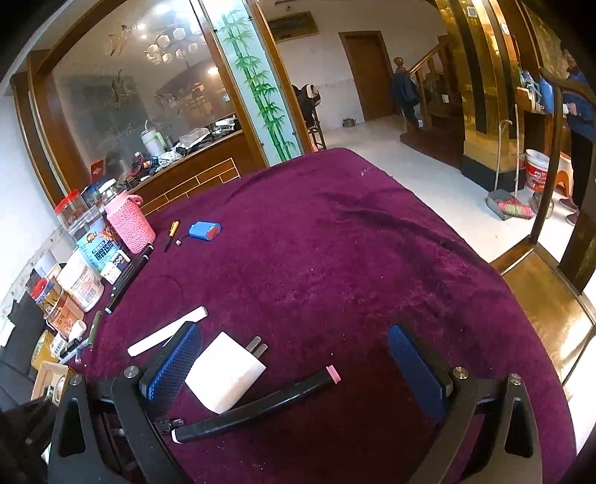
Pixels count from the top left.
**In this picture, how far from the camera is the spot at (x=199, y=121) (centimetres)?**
101 cm or so.

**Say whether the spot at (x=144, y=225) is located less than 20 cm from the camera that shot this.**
Nope

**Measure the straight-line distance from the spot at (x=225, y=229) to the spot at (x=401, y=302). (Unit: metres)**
Estimated: 0.30 m.

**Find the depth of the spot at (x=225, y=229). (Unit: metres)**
Somewhere near 0.38 m.

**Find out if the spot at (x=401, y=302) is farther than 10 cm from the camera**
Yep

